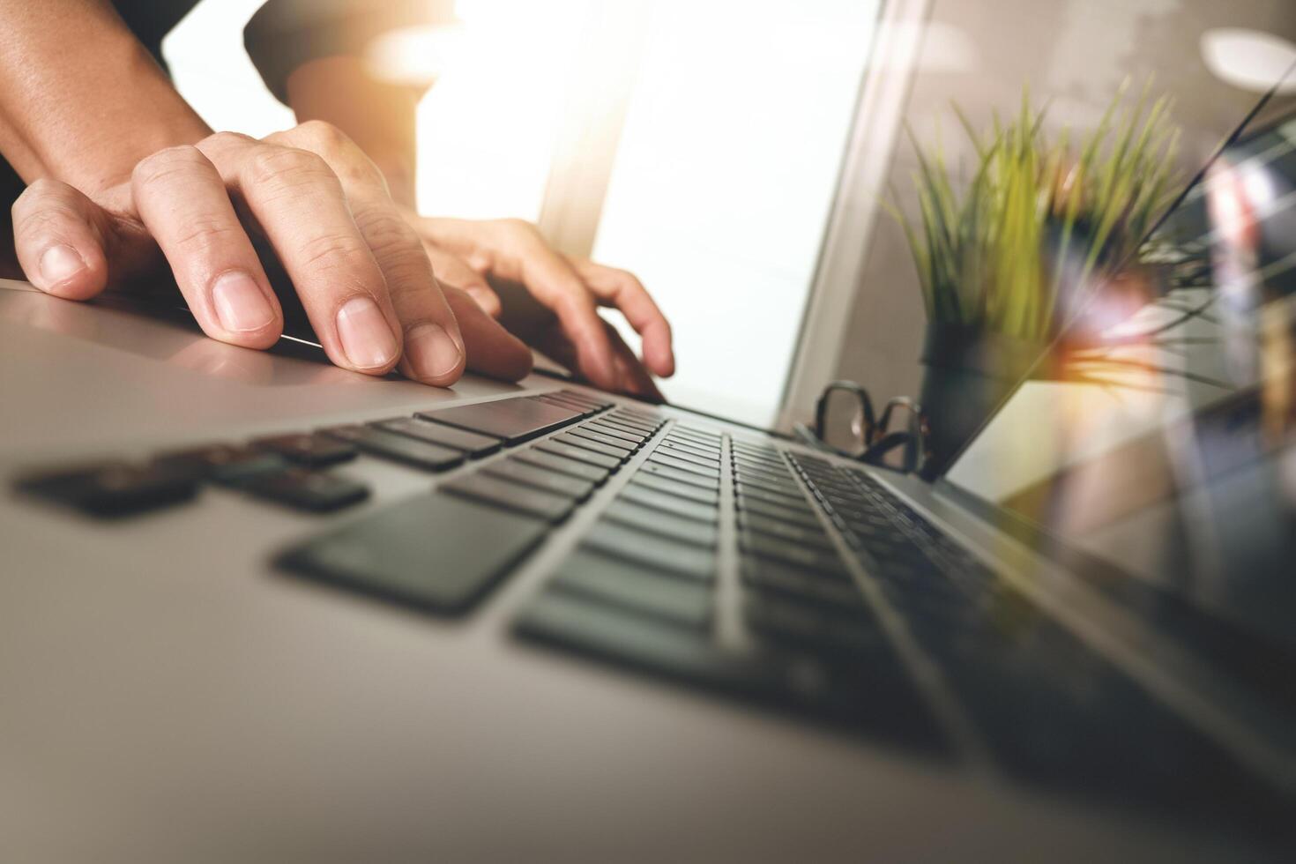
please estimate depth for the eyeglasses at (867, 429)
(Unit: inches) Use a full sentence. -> The camera sees the eyeglasses at (867, 429) at a depth of 18.9 inches.
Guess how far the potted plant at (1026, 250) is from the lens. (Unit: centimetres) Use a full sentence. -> Measured from the camera, the potted plant at (1026, 250) is 46.6 centimetres away.
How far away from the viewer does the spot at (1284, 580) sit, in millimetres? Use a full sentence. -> The distance between the lens and the spot at (1284, 580) is 187 millimetres.
